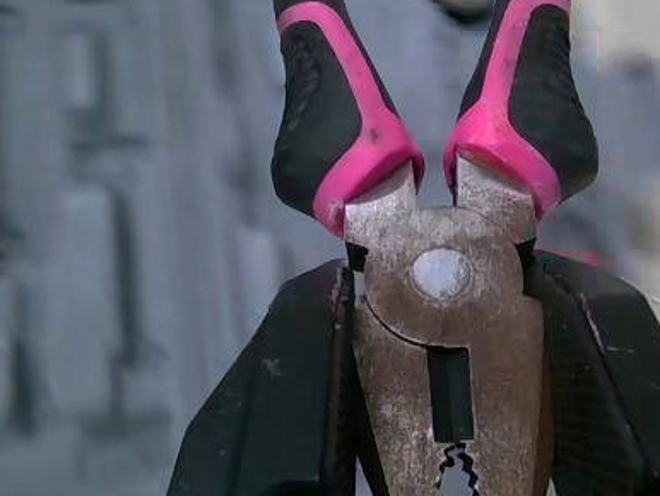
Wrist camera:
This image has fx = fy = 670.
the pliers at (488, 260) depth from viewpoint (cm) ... 8
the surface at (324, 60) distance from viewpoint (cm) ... 10
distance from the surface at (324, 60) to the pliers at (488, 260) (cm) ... 4
